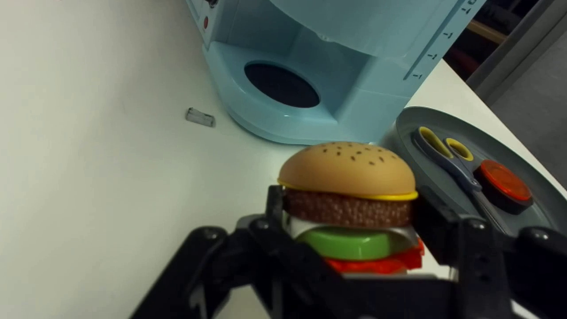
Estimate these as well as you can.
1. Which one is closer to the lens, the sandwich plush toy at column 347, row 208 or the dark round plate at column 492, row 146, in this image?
The sandwich plush toy.
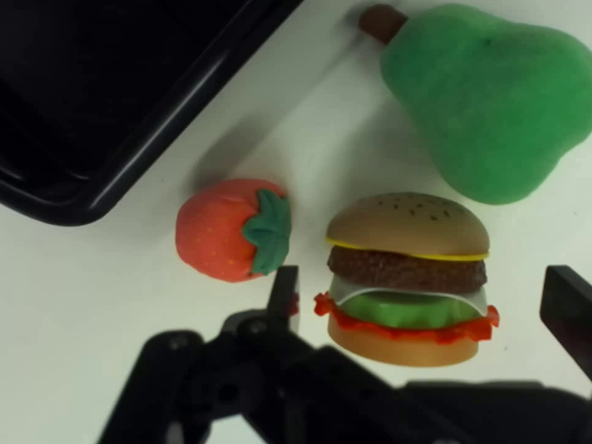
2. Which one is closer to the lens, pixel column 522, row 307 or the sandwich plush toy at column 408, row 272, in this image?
The sandwich plush toy at column 408, row 272.
